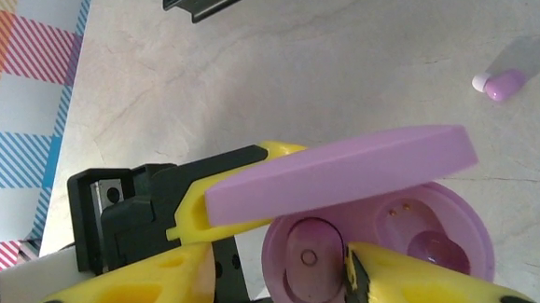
Is the sign of range_to(the lid) minus range_to(the seated bud) negative or positive?
A. negative B. positive
A

If someone said the lid is nearer the camera than the seated bud, would they be right or wrong?
A. wrong B. right
B

